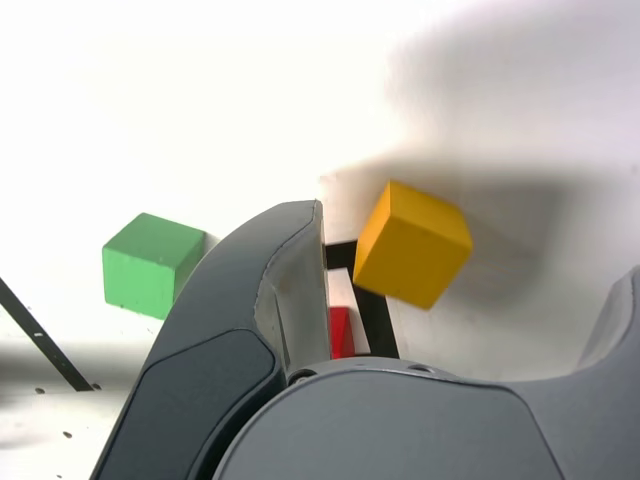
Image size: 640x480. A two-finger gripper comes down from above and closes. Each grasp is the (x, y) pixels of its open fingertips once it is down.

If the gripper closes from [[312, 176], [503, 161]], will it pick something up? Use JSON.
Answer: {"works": false, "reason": "slips"}

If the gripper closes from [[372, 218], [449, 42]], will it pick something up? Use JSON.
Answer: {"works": false, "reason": "finger_hits_object"}

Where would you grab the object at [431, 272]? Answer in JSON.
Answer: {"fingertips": [[322, 246], [494, 241]]}

